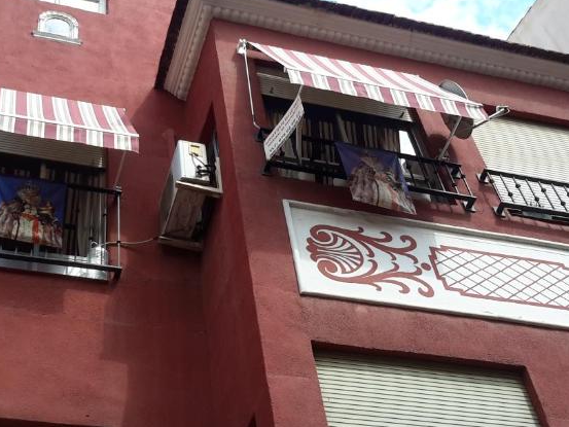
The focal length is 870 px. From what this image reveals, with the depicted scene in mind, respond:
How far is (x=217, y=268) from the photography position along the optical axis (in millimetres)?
8627

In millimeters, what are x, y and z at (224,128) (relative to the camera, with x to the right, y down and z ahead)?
(-611, -875, 8918)

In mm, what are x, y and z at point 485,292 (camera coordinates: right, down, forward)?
(1825, 720, 7962)

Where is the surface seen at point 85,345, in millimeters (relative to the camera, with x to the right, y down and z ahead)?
(-1859, 1231, 8209)

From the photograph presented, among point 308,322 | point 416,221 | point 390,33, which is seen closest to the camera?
point 308,322

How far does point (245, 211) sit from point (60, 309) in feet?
6.81

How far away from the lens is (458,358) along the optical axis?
734 centimetres

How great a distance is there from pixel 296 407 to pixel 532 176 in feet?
15.7

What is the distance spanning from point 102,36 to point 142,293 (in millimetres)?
4613

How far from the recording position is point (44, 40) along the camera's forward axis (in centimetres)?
1146

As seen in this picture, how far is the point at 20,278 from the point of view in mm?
8514

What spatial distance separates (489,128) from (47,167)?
17.0 ft

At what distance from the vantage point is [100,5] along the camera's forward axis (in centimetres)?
1282

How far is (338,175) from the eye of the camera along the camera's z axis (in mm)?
8563

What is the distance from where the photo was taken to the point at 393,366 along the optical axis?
7235mm

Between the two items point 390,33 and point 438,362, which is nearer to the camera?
point 438,362

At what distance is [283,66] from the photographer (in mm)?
8924

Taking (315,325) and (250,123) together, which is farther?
(250,123)

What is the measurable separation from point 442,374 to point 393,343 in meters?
0.50

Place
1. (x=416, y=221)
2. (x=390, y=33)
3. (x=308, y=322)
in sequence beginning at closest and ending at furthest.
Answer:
(x=308, y=322) → (x=416, y=221) → (x=390, y=33)

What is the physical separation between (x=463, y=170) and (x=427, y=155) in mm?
475

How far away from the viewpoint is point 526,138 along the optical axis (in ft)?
34.5

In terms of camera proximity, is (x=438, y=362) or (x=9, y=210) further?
(x=9, y=210)
